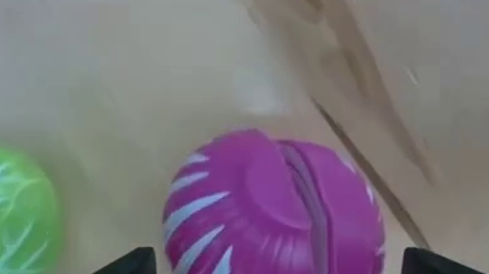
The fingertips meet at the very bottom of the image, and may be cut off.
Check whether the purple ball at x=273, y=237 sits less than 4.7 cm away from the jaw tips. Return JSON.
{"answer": true}
